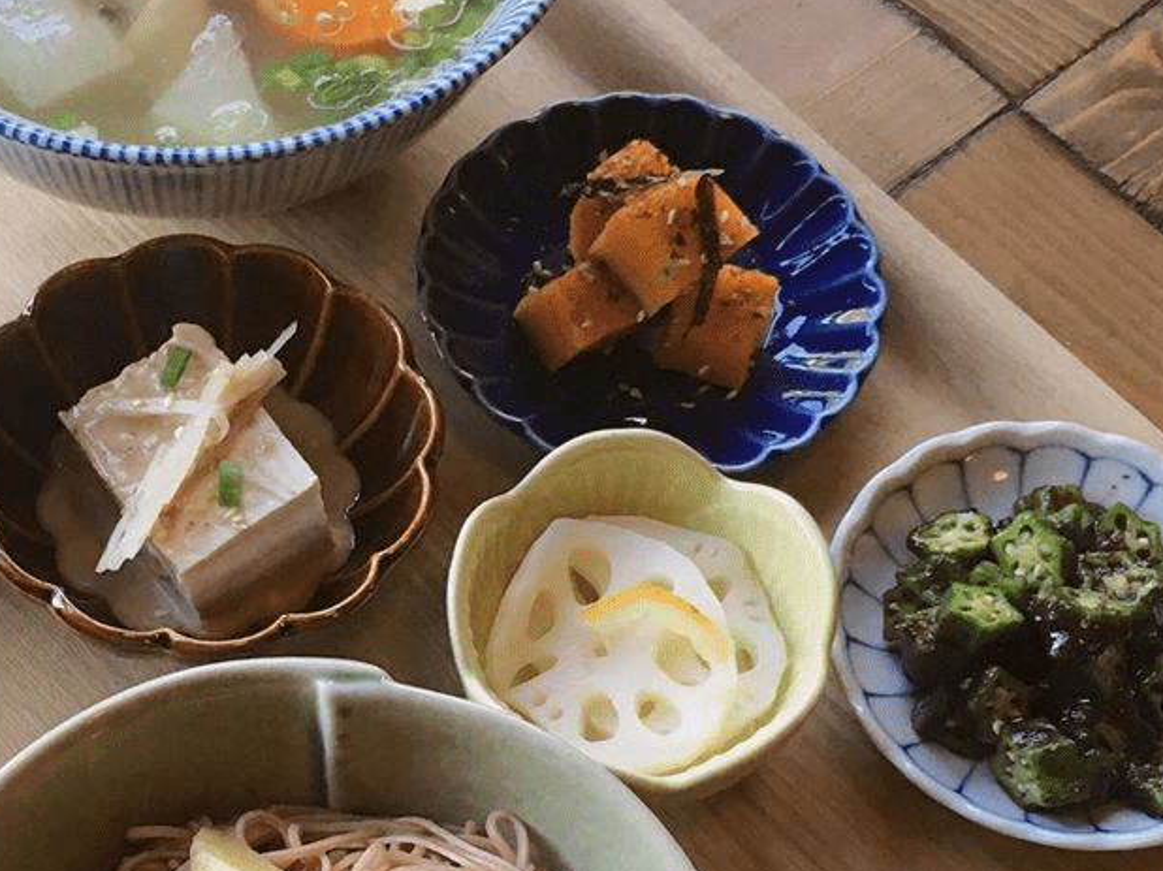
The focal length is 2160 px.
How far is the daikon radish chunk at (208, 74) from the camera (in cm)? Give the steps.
Edges: (218, 13), (217, 145)
Real span ≈ 3.0 cm
Apparent span = √((218 − 217)² + (145 − 13)²) = 132 px
Depth = focal length × real span / apparent span = 2160 × 3.0 / 132 = 49.1 cm
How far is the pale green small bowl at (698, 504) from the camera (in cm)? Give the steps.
Edges: (447, 610), (834, 610)
Real span ≈ 8.0 cm
Apparent span = 834 − 447 = 387 px
Depth = focal length × real span / apparent span = 2160 × 8.0 / 387 = 44.7 cm
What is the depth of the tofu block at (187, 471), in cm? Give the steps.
Edges: (174, 325), (253, 586)
Real span ≈ 5.6 cm
Apparent span = √((253 − 174)² + (586 − 325)²) = 273 px
Depth = focal length × real span / apparent span = 2160 × 5.6 / 273 = 44.3 cm
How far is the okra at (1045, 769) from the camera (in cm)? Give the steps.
Edges: (990, 763), (1113, 763)
Real span ≈ 2.5 cm
Apparent span = 1113 − 990 = 123 px
Depth = focal length × real span / apparent span = 2160 × 2.5 / 123 = 43.9 cm
